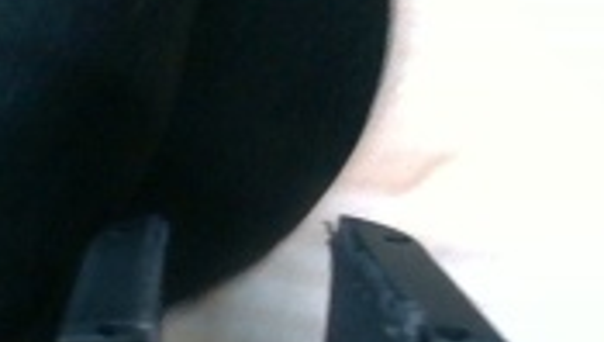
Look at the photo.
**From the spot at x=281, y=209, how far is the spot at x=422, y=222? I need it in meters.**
0.032 m

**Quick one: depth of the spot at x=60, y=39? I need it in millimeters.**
102 mm

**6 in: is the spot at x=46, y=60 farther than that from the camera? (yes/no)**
no

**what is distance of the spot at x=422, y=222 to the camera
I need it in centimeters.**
17.2 cm

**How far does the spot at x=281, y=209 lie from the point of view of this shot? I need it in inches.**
6.5 in

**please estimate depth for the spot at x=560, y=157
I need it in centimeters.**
18.5 cm

